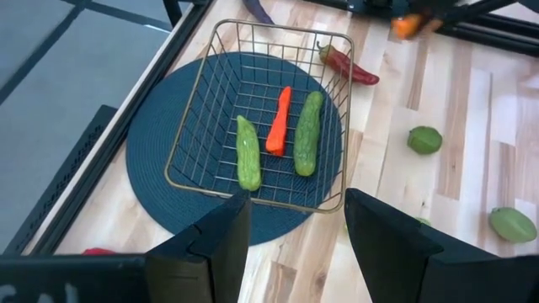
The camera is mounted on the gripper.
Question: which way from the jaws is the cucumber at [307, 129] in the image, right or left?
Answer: right

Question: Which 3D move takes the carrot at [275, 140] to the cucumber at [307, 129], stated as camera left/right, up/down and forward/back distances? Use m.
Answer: right by 0.05 metres, up by 0.02 metres, back by 0.00 metres

